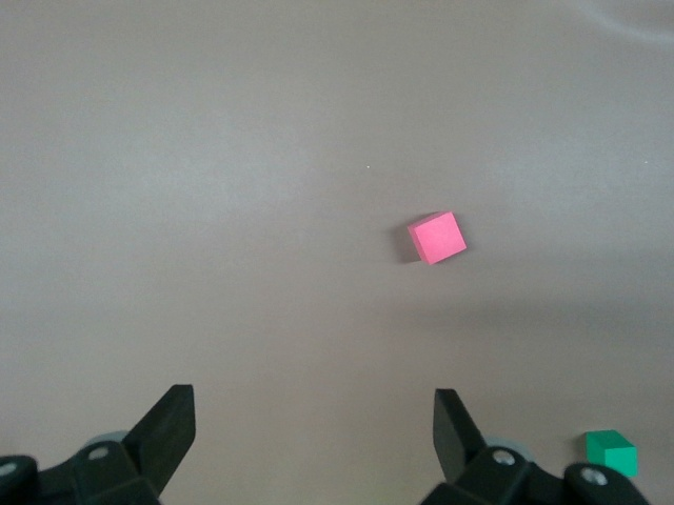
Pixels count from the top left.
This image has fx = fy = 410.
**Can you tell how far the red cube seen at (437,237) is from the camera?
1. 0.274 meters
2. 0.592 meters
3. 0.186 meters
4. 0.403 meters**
2.

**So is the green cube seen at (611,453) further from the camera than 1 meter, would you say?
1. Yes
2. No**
2.

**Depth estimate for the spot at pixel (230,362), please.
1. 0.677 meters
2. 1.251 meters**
1.

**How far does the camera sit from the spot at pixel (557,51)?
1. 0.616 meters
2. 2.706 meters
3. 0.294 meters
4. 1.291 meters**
1.

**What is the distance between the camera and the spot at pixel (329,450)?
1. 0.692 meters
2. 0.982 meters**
1.

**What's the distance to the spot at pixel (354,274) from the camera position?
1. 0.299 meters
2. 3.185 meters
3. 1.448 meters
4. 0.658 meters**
4.

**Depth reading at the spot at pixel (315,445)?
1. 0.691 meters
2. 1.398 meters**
1.

